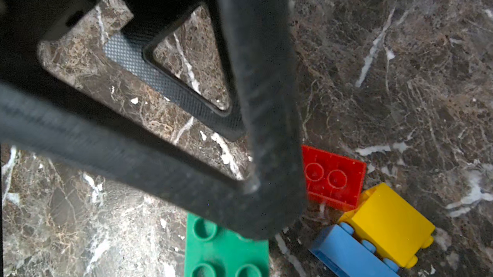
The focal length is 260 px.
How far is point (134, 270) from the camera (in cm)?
20.0
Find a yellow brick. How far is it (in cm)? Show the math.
Location: (385, 221)
Edges: (374, 245), (409, 204)
Apparent size = √((409 - 374)² + (245 - 204)²) = 54 px
Physical size ≈ 3.3 cm
Distance = focal length · physical size / apparent size = 260 · 3.3 / 54 = 15.9 cm
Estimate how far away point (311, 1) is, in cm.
24.7
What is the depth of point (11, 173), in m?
0.232
